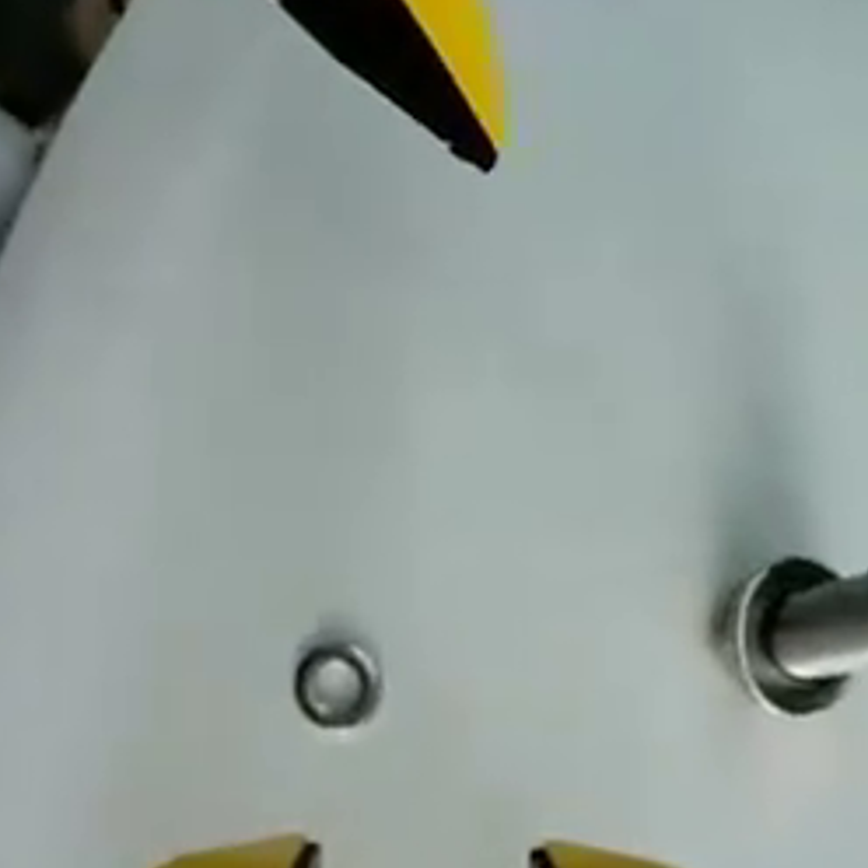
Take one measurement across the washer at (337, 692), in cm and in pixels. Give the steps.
Actual size ≈ 2.0 cm
Edge pixels: (337, 638), (337, 729)
Size in the image = 729 - 638 = 91 px
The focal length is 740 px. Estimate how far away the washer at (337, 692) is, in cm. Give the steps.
Depth = focal length * actual size / size in the image = 740 * 2.0 / 91 = 16.3 cm
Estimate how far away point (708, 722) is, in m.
0.16
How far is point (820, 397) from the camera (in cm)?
17.7
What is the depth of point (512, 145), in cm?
19.5
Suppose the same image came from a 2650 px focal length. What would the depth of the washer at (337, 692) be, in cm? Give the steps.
Depth = focal length * actual size / size in the image = 2650 * 2.0 / 91 = 58.2 cm
